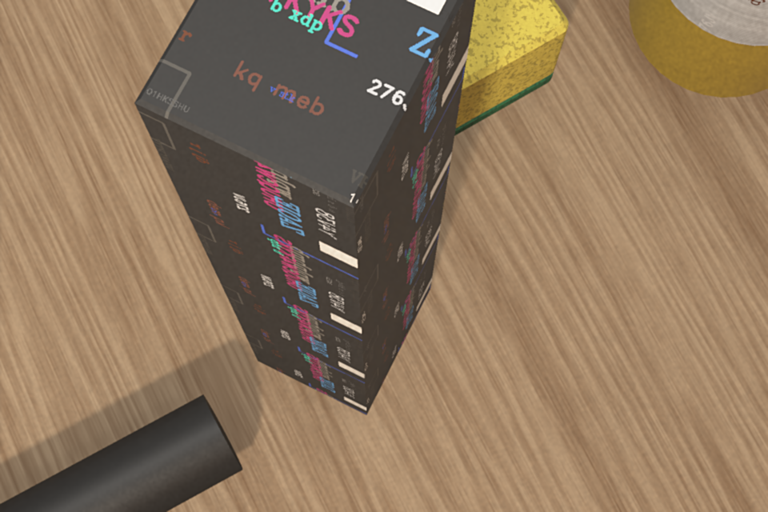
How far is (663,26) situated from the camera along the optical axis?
0.402m

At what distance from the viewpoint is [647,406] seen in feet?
1.302

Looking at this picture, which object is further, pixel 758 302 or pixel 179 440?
pixel 758 302

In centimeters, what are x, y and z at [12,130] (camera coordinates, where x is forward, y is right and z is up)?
(41.9, -11.8, 4.0)

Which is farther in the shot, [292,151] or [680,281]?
[680,281]

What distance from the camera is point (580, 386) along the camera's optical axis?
15.68 inches

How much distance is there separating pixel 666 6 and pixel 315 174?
22.9cm

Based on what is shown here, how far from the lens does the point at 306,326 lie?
0.303m

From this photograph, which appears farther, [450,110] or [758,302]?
[758,302]

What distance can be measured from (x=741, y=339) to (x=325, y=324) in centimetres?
16.6

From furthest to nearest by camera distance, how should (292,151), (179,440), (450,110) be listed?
(179,440) > (450,110) > (292,151)

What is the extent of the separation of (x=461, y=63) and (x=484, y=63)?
150 millimetres

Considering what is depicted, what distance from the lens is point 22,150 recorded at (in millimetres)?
417

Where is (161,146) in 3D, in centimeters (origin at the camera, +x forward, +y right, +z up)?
(21.4, -3.6, 1.8)

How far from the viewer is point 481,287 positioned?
406mm

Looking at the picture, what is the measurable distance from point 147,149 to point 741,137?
0.617 ft

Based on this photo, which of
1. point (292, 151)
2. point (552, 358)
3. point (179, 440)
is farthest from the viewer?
point (552, 358)

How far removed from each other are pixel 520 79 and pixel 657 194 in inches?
2.24

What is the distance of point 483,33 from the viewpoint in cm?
38.4

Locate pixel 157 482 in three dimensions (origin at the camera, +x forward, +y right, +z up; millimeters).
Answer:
(366, -63, -63)

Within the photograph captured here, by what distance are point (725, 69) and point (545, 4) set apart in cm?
6.1

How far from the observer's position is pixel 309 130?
19.6 cm

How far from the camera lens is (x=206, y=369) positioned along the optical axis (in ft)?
1.310
